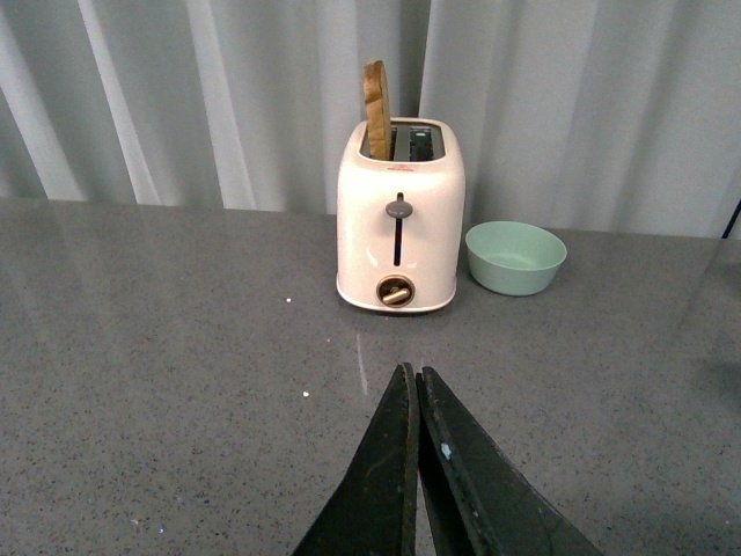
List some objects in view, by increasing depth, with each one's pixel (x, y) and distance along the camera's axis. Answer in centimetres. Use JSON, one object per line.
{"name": "white toaster", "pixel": [400, 219], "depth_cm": 42.8}
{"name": "bread slice", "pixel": [375, 88], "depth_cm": 46.0}
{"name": "green bowl", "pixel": [507, 258], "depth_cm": 61.7}
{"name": "white curtain", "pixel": [607, 115], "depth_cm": 62.0}

